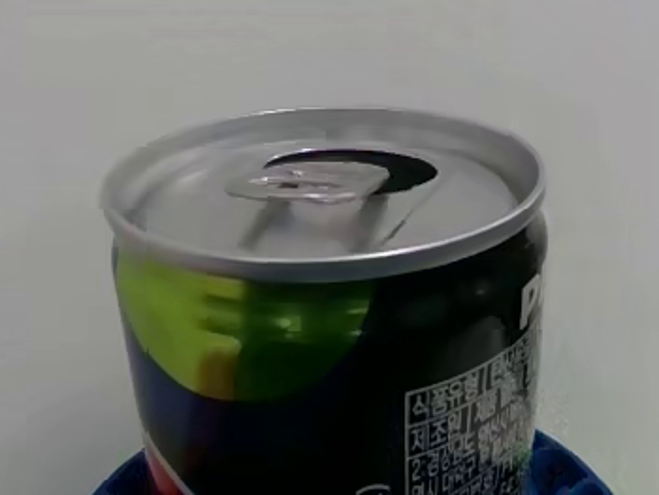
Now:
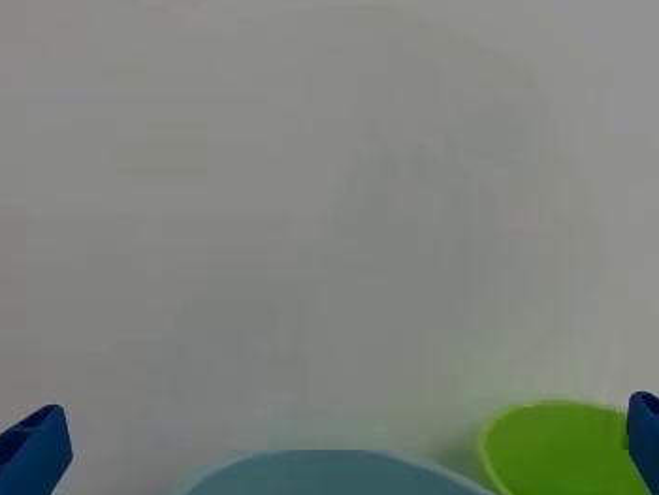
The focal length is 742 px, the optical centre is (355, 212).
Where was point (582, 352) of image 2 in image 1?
out of view
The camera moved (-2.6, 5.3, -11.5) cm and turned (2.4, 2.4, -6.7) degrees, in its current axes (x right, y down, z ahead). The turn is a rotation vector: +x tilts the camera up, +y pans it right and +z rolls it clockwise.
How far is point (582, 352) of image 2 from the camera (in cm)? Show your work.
In image 1: out of view, so can't triangulate
Estimated depth ≈ 46.1 cm
